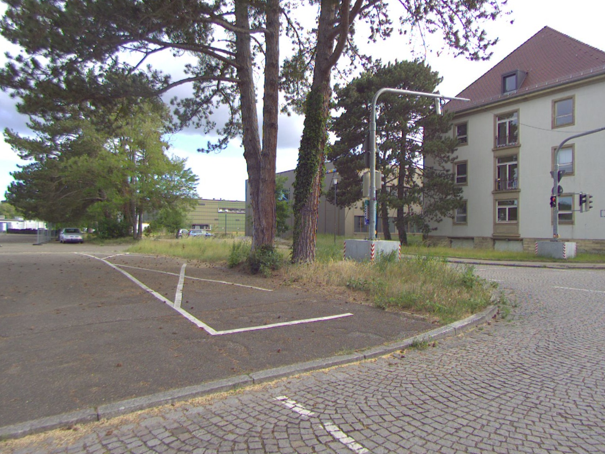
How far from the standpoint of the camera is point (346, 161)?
36035 mm

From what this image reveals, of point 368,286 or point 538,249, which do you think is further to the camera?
point 538,249

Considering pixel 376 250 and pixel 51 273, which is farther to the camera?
pixel 376 250

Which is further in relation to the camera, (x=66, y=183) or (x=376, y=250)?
(x=66, y=183)

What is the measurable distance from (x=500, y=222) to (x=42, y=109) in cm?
3451

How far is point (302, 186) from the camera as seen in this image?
12373mm

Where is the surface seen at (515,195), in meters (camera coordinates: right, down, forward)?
(17.18, -2.46, 34.27)

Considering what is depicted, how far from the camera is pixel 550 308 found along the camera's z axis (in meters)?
8.09

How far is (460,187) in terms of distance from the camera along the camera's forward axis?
126ft

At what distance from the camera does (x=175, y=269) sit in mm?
11314

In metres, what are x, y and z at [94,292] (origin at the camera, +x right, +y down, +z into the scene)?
(-4.20, 1.27, 7.99)

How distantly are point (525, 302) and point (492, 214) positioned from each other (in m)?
29.6

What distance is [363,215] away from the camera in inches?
587

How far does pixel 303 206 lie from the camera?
12.4 m

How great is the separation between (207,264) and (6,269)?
17.8 ft

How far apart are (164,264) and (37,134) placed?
125 ft

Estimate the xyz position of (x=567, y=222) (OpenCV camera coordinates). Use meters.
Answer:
(19.40, -0.35, 31.26)

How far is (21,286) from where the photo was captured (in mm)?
8181

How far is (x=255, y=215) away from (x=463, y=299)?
690 cm

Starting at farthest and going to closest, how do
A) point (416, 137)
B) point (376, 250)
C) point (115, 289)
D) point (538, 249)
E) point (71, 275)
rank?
point (416, 137) > point (538, 249) > point (376, 250) > point (71, 275) > point (115, 289)

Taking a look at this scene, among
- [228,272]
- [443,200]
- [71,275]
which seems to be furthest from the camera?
[443,200]

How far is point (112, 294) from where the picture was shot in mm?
7895

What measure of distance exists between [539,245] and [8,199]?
4813 centimetres
